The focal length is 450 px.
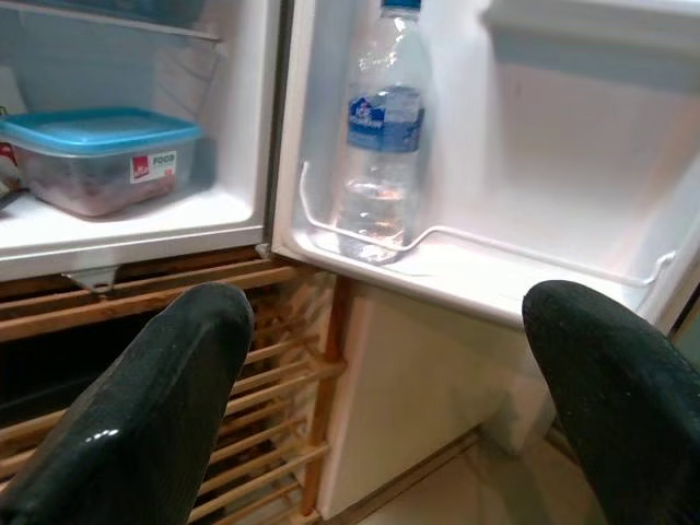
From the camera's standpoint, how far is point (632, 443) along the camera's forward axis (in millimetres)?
67

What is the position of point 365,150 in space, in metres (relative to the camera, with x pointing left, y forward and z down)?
(-0.008, 0.345, -0.087)

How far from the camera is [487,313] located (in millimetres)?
348

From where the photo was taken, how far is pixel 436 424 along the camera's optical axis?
0.89 metres

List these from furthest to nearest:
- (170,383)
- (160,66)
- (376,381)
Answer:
(376,381)
(160,66)
(170,383)

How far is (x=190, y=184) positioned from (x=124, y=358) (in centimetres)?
54.2

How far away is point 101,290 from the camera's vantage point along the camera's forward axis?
0.43m

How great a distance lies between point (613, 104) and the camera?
31.7 cm

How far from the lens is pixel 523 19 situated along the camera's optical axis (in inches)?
12.39

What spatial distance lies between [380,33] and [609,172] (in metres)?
0.20

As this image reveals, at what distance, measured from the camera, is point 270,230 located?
506 mm

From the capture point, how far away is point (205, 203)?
0.53 meters

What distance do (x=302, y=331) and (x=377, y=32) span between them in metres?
0.46

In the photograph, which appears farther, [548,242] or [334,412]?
[334,412]

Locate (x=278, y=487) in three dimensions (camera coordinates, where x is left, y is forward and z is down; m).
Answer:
(0.151, 0.872, 0.441)

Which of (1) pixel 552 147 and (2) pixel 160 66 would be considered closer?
(1) pixel 552 147

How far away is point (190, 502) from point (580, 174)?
355 mm

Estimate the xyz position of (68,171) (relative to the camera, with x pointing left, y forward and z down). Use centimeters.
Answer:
(27.5, 42.3, -8.9)

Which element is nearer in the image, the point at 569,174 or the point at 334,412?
the point at 569,174

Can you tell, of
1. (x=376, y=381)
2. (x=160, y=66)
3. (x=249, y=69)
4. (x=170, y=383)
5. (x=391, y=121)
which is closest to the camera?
(x=170, y=383)

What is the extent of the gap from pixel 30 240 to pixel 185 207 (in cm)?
15.7

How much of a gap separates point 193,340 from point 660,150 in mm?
356

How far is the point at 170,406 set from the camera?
6.2cm
